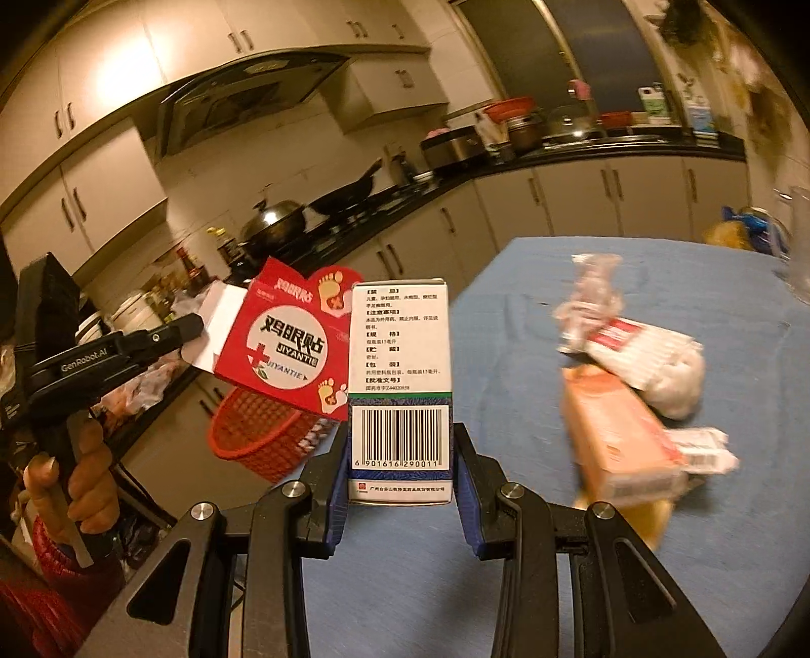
The orange box near <618, 446> would fall on which page of a book spread, left or right, if the image is printed mirrored? -> Left.
Which side border of the image, left or right, has less space between it and the orange box near <618, 446>? -> Right.
